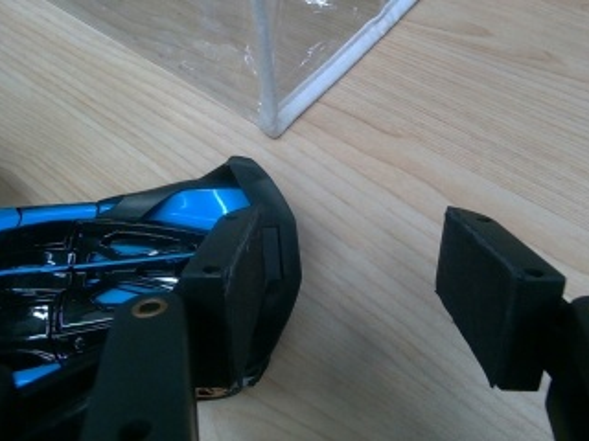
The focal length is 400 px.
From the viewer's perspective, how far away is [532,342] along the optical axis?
0.228 ft

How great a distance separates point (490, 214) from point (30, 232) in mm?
153

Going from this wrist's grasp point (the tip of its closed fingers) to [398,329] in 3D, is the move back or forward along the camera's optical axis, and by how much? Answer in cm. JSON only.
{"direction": "forward", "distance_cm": 2.1}

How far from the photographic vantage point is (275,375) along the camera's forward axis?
0.419 feet

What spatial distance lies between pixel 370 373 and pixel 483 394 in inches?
1.37

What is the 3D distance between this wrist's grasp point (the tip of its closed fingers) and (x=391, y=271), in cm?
4.0

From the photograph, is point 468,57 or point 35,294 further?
point 468,57

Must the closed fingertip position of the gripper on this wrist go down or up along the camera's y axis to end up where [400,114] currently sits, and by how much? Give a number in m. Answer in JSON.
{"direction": "up", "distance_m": 0.056}

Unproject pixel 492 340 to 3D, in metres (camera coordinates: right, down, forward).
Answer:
(0.037, 0.023, 0.074)

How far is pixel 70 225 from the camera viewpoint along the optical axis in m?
0.106

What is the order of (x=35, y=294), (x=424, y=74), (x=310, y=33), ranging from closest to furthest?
(x=35, y=294), (x=424, y=74), (x=310, y=33)

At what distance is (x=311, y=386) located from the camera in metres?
0.125

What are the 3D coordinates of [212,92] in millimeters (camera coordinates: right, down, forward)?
(-40, -63, 197)

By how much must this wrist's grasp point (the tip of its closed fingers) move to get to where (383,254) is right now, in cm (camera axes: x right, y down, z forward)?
(1.9, 0.6, 3.5)

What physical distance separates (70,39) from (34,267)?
0.580ft

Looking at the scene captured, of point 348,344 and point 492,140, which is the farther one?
point 492,140

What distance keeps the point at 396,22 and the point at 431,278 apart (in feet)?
0.505

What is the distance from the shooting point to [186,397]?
0.050 meters

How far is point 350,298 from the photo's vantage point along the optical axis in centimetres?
13.9

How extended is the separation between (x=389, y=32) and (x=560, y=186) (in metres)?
0.121

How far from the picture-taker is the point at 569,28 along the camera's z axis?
212mm

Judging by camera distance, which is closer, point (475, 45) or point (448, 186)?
point (448, 186)

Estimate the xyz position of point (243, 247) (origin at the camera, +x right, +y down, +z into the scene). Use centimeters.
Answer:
(-1.0, 0.5, 8.0)

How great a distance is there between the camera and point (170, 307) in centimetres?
6.8

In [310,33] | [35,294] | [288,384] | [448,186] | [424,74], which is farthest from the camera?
[310,33]

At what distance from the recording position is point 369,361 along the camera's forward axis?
128 mm

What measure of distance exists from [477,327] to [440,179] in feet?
0.315
